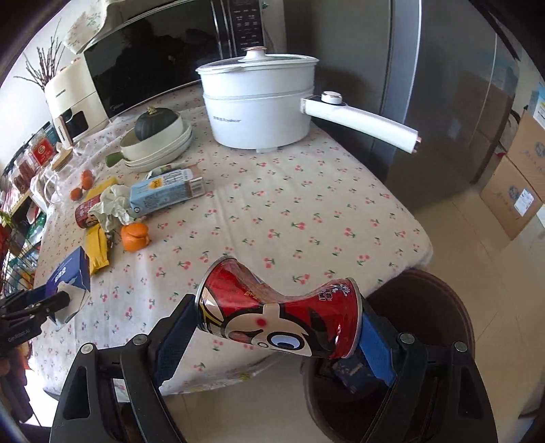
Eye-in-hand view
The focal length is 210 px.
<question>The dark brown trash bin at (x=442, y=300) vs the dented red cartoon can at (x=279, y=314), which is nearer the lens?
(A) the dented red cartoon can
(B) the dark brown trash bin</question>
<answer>(A)</answer>
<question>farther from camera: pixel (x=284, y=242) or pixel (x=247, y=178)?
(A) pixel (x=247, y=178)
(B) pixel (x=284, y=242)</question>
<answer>(A)</answer>
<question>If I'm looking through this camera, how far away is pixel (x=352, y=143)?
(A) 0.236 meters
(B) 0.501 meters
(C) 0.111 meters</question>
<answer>(B)</answer>
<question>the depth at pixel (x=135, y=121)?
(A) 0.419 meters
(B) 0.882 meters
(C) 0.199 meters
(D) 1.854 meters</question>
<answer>(A)</answer>
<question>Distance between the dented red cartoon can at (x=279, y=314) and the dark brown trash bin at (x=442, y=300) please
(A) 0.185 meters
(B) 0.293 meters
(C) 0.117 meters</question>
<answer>(B)</answer>
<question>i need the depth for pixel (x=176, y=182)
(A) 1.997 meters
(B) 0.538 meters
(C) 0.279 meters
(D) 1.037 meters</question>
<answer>(C)</answer>
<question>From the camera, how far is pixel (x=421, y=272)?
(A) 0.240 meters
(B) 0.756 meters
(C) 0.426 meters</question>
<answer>(A)</answer>
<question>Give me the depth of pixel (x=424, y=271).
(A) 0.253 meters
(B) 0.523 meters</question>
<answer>(A)</answer>
